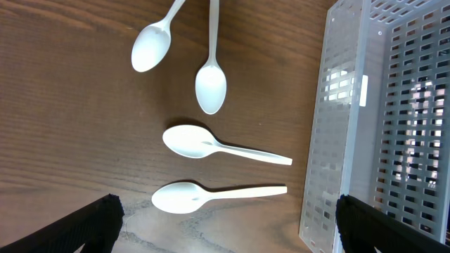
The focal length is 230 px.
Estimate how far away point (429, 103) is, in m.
0.270
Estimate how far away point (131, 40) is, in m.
0.263
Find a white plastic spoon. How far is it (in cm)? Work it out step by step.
Pixel: (152, 43)
Edge pixels: (145, 27), (170, 40)
Apparent size = sqrt((170 - 145)^2 + (40 - 27)^2) = 28 px
Real size ≈ 3.2 cm
Depth = focal length * real size / apparent size = 230 * 3.2 / 28 = 26.3 cm
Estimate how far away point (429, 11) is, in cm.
28.3
